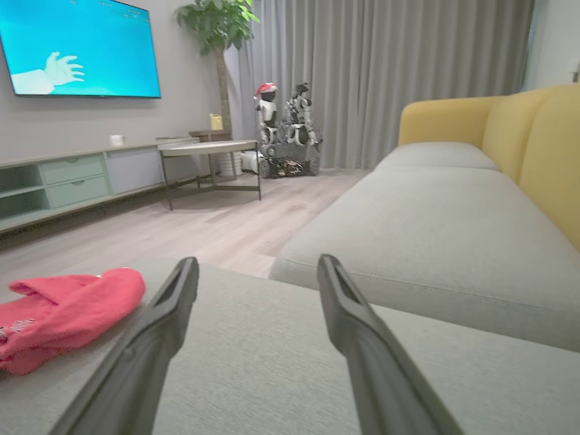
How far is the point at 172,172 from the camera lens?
8.561ft

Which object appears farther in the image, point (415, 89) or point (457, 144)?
point (415, 89)

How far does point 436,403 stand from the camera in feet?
0.191

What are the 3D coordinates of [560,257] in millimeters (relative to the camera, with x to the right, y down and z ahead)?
(464, 70, 548)

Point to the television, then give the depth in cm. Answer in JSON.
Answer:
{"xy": [76, 45], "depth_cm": 199.1}

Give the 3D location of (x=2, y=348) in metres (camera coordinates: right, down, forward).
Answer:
(-0.282, 0.127, 0.246)

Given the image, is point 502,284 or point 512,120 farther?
point 512,120

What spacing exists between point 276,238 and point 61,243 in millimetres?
1329

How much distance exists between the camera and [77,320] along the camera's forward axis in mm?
278

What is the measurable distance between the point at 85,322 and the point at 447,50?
3.704m

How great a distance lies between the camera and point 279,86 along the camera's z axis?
3.834m

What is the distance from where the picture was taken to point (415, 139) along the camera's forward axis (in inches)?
105.10

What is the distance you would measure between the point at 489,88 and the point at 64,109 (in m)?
3.639

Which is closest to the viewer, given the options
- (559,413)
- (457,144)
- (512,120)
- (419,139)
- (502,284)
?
(559,413)

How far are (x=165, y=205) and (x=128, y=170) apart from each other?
390mm

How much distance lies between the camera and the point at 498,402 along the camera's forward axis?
23.1 centimetres

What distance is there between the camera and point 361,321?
0.257 feet

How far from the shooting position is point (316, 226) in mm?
719
